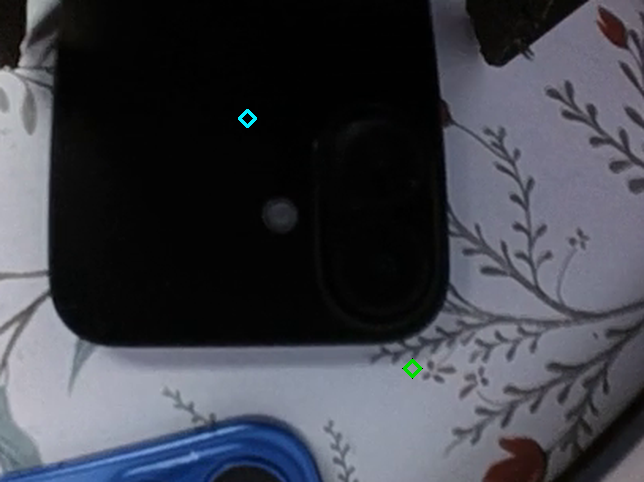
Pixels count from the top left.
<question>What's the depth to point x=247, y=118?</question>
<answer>0.092m</answer>
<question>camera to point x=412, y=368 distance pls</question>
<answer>0.099m</answer>
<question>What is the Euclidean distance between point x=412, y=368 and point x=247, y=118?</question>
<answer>0.054m</answer>
